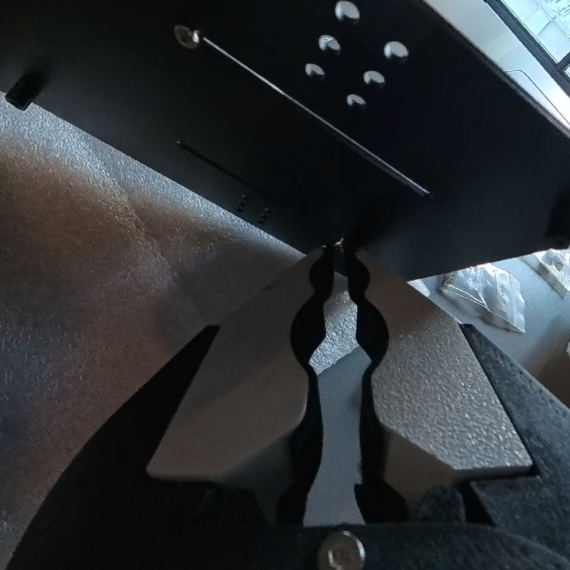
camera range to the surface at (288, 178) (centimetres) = 12
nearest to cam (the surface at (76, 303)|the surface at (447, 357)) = surface at (447, 357)
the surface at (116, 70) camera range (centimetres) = 11
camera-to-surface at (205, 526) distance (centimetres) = 6
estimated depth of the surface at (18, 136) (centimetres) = 17
